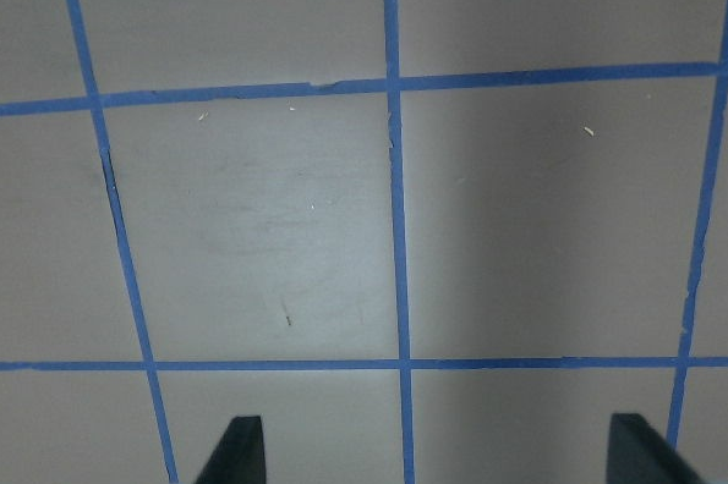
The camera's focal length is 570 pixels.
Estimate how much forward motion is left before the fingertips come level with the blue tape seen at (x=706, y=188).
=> Approximately 30.6cm.
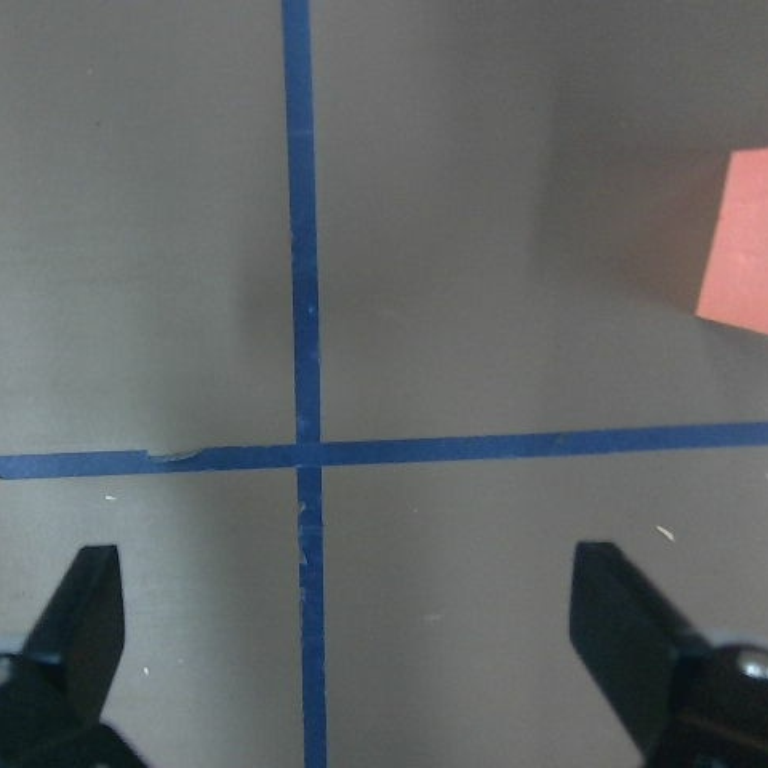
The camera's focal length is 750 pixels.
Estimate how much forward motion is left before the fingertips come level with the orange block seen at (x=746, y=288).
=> Approximately 12.2cm.
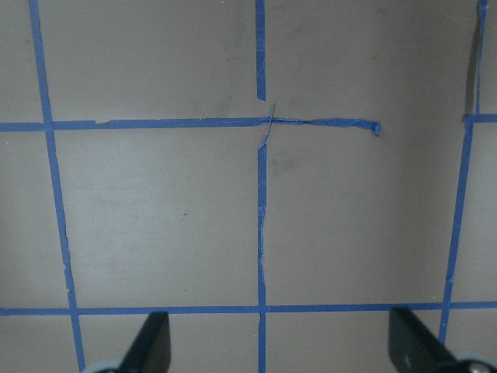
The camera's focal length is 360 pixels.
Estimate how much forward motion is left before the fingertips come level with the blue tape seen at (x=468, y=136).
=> Approximately 26.7cm.
